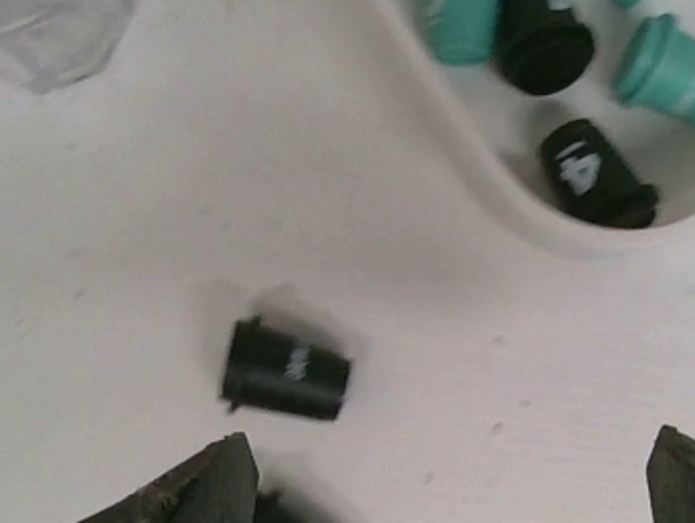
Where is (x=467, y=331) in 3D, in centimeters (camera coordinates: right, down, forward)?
(4.5, 2.7, 29.8)

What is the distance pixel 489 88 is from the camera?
0.318 m

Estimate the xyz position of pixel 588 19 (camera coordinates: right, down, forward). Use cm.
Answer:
(9.7, -9.7, 32.2)

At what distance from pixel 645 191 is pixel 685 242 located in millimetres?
41

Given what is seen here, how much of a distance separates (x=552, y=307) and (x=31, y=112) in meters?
0.220

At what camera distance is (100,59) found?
329mm

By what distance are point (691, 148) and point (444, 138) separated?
0.319 ft

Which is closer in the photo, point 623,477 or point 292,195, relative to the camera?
point 623,477

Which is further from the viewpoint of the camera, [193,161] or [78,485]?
[193,161]

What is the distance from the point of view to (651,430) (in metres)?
0.285

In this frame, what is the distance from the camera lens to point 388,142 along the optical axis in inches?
12.49

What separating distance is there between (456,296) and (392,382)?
4.1cm

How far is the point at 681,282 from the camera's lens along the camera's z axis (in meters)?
0.297

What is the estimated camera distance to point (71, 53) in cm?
31.3

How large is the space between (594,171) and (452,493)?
127mm

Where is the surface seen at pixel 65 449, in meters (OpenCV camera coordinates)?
(-0.105, 0.070, 0.298)

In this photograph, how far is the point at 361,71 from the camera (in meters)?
0.325

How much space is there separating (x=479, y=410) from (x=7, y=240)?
0.194 m

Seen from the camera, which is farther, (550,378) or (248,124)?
(248,124)

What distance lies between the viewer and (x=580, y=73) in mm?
305

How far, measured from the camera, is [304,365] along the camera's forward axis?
0.272 metres
